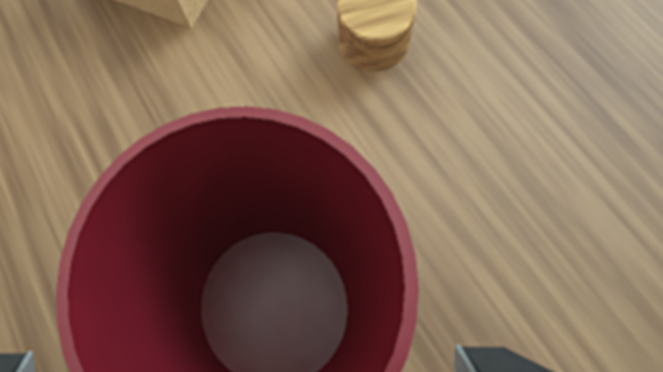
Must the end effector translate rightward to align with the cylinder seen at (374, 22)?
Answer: Yes.
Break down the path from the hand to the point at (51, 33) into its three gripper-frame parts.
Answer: Left: 9.3 centimetres, up: 4.5 centimetres, forward: 19.5 centimetres.
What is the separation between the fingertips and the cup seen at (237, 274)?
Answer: ~11.9 centimetres.
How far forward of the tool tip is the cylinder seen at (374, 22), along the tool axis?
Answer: ~13.6 centimetres.
